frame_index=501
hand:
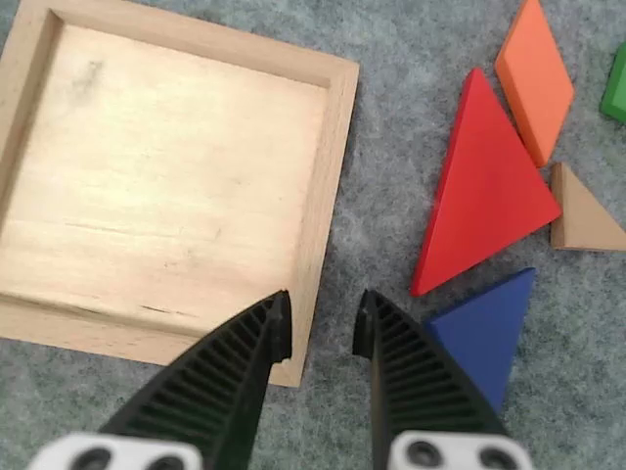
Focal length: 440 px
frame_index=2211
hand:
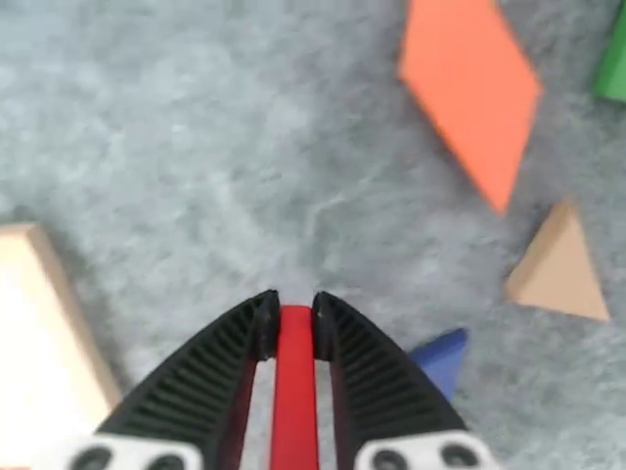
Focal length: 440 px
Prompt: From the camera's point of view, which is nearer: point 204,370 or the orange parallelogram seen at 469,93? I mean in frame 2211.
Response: Point 204,370, I think.

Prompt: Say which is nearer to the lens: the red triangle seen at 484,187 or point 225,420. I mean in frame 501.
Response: Going with point 225,420.

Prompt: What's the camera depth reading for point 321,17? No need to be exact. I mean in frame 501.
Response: It's roughly 18 cm from the lens.

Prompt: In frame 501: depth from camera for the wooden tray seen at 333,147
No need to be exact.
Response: Maybe 17 cm.

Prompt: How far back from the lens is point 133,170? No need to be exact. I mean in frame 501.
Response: 16 cm from the camera.

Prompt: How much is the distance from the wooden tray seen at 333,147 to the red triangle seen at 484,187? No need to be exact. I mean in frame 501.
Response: Straight line: 6 cm.

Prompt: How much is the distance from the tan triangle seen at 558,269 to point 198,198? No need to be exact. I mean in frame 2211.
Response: About 11 cm apart.

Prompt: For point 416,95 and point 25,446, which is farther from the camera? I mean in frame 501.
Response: Point 416,95 is further.

